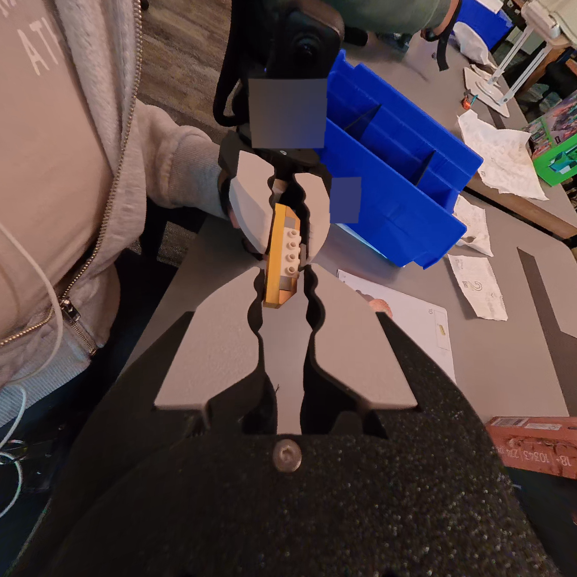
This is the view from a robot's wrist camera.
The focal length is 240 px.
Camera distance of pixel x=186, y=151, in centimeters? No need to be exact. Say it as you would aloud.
twenty-five centimetres
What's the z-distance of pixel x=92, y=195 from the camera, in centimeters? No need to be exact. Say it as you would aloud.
seventeen centimetres
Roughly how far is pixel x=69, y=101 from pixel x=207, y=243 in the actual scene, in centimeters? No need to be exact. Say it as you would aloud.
fifteen centimetres
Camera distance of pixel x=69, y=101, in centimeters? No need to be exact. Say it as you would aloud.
fifteen centimetres
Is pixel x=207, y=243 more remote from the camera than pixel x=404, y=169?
no
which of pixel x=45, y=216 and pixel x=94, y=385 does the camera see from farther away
pixel x=94, y=385
